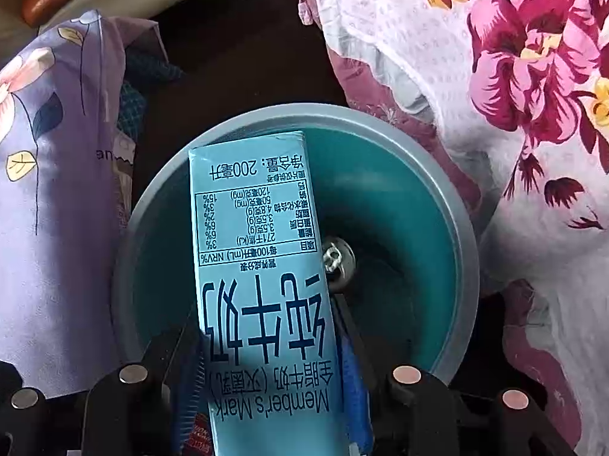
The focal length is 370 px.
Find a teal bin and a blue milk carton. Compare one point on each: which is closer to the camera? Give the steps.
Teal bin: at (382, 193), depth ≈ 27.0 cm
Blue milk carton: at (274, 397), depth ≈ 9.2 cm
Comparison: 9.2 < 27.0
Closer: blue milk carton
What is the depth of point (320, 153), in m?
0.270
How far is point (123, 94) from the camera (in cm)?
41.5
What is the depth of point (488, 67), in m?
0.176
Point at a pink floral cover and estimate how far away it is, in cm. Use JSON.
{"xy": [505, 22], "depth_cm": 14.6}
